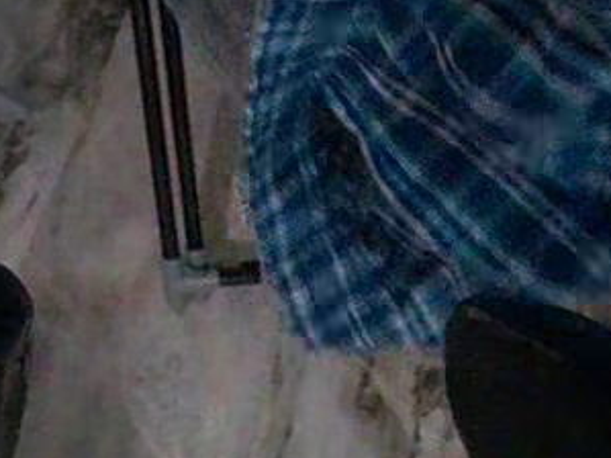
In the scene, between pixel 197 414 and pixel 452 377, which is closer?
pixel 452 377

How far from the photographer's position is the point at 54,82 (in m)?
0.983

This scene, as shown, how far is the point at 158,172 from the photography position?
2.399ft

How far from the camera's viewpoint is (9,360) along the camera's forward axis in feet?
0.278

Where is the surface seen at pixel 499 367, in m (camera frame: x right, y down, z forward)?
(0.021, 0.015, 0.094)

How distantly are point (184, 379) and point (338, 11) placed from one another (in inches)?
25.61

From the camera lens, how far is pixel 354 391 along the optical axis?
0.774 metres

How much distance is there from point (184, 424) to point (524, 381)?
69.2 cm

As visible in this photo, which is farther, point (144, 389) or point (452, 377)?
point (144, 389)

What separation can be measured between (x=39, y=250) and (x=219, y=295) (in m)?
0.199

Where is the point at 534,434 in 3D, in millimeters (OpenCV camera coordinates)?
(23, 21, 86)

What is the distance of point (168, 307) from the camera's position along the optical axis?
81.4cm

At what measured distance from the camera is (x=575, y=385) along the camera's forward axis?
0.261 ft

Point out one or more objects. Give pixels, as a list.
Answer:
- plaid shirt (491, 50)

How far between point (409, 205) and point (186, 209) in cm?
60.0

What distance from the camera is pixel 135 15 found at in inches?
25.96

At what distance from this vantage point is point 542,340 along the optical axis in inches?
3.41
